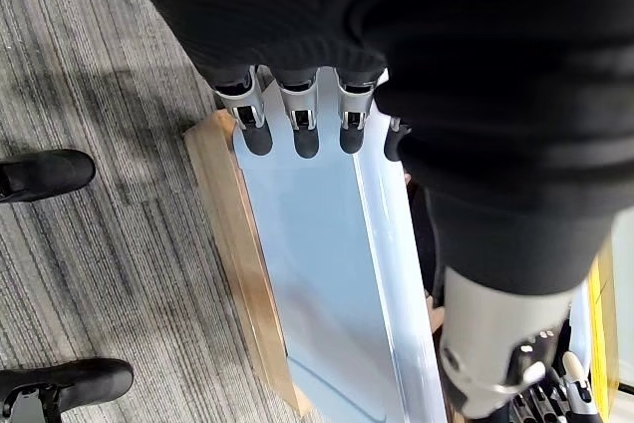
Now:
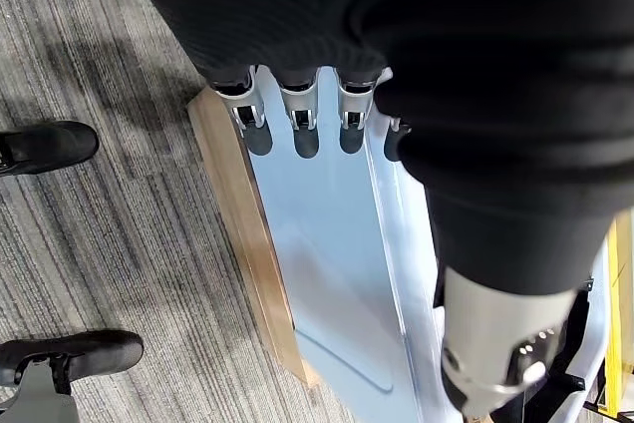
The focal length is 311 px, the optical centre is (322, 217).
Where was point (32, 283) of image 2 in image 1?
[23, 312]
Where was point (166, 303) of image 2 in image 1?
[158, 330]
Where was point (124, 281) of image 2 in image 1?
[115, 308]
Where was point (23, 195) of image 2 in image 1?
[17, 222]
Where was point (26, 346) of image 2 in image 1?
[15, 377]
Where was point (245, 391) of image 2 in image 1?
[235, 419]
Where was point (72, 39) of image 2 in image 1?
[72, 69]
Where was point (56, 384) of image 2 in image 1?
[46, 416]
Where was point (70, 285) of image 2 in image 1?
[61, 313]
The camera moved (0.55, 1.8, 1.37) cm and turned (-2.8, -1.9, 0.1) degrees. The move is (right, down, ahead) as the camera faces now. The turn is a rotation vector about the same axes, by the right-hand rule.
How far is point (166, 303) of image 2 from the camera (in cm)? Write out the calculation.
Same point in image 1: (158, 330)
Lens distortion: small
With the camera's turn undone = (158, 330) rotated by (2.8, 1.9, -0.1) degrees = (174, 312)
Shift in y = 312 - 303 = 9 px, too small to triangulate
Estimated depth: about 54.3 cm
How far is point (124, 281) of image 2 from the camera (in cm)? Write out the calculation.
Same point in image 1: (115, 308)
Lens distortion: small
With the camera's turn undone = (115, 308) rotated by (2.8, 1.9, -0.1) degrees = (132, 290)
Shift in y = 290 - 281 = 9 px, too small to triangulate
Estimated depth: about 50.8 cm
